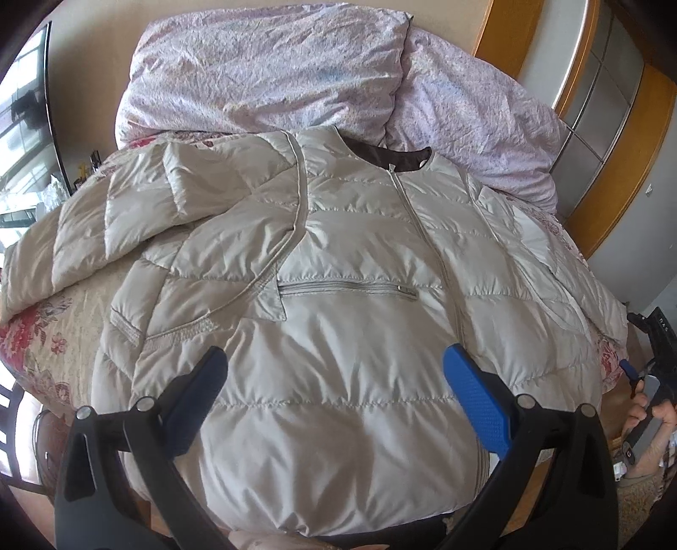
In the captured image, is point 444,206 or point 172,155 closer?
point 172,155

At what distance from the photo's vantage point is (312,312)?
18.7cm

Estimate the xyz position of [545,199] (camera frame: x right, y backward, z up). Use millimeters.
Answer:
(585, -533, 218)

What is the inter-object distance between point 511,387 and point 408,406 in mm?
119

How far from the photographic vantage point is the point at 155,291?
0.569 ft

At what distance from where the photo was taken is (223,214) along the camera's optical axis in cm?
23.8

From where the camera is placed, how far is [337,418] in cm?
14.1

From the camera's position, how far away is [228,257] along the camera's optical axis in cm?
20.8

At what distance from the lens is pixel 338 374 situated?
15.9 cm

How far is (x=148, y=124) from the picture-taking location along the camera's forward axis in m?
0.36

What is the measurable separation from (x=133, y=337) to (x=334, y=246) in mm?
182

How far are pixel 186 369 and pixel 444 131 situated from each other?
1.935 ft

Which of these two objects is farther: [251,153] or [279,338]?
[251,153]

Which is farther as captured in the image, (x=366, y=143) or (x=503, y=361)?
(x=366, y=143)

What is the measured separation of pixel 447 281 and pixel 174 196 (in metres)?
0.30

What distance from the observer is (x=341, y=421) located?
14.0cm

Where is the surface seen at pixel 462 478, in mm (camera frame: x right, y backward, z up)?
(88, -125, -143)
